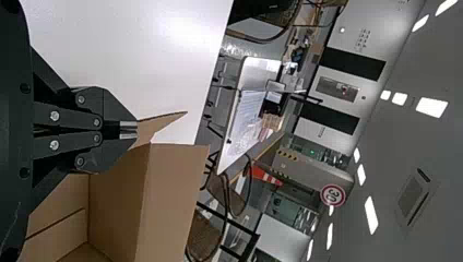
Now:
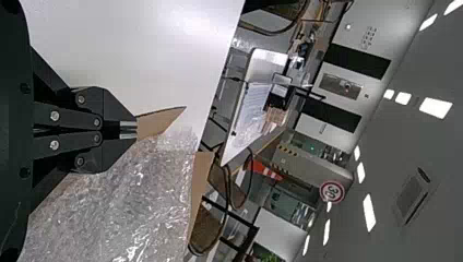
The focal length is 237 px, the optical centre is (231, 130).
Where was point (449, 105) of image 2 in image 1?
[444, 104]
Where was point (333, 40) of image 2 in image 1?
[328, 44]
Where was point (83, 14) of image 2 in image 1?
[61, 37]
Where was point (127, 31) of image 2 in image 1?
[108, 49]
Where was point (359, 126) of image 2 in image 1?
[358, 128]
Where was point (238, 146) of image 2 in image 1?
[234, 154]
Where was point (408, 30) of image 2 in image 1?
[402, 31]
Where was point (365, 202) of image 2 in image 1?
[366, 204]
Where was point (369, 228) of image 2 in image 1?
[372, 230]
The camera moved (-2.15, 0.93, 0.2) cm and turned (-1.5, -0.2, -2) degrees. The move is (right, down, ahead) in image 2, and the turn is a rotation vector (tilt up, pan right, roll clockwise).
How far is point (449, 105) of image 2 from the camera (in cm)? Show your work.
In image 1: (444, 104)
Lens distortion: small
With the camera's turn undone = (444, 104) rotated by (1.5, 0.2, 2) degrees = (447, 105)
Parallax in x = 447 - 449 = -2 px, too small to triangulate
Depth ≈ 375.6 cm
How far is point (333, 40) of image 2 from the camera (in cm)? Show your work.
In image 1: (328, 44)
Lens distortion: small
With the camera's turn undone = (328, 44) rotated by (1.5, 0.2, 2) degrees = (333, 40)
Parallax in x = 333 - 333 = 0 px, too small to triangulate
Depth ≈ 933.4 cm
